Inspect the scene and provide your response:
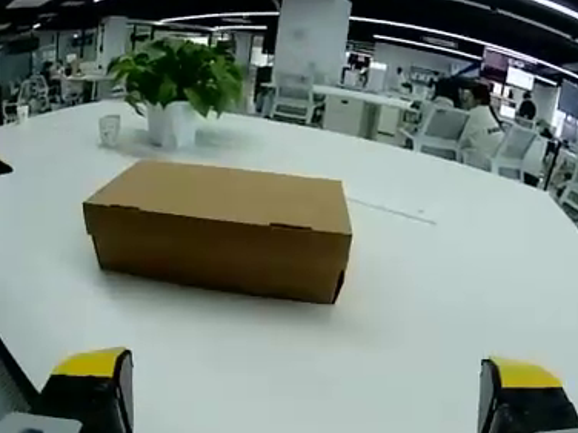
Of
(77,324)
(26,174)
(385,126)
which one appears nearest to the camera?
(77,324)

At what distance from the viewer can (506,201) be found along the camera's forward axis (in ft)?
2.39

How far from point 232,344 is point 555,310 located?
1.427 feet

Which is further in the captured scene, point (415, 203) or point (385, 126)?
point (385, 126)

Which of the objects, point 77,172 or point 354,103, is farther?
point 354,103

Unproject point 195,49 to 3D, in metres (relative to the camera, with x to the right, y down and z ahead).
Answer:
(-0.245, -0.428, 0.737)

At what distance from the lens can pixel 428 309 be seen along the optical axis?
346 millimetres

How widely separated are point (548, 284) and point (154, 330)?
55.6cm

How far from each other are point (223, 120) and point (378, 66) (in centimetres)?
511.9

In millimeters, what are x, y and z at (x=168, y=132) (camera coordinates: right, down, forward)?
(-330, -225, 821)

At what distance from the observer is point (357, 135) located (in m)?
3.34

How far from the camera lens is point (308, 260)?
32.2 centimetres

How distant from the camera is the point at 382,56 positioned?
533.2 cm

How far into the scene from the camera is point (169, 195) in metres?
0.35

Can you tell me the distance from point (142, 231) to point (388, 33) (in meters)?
6.38

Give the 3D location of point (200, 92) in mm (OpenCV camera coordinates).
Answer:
(-228, -314, 767)

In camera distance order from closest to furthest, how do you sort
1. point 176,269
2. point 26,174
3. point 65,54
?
point 176,269
point 26,174
point 65,54

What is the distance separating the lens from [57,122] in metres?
1.11

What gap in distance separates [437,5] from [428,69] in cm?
133.8

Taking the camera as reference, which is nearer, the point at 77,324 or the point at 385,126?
the point at 77,324

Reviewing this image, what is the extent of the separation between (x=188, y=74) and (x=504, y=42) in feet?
21.57

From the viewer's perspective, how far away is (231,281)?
34.4 centimetres

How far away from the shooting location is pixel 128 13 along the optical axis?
16.272 feet
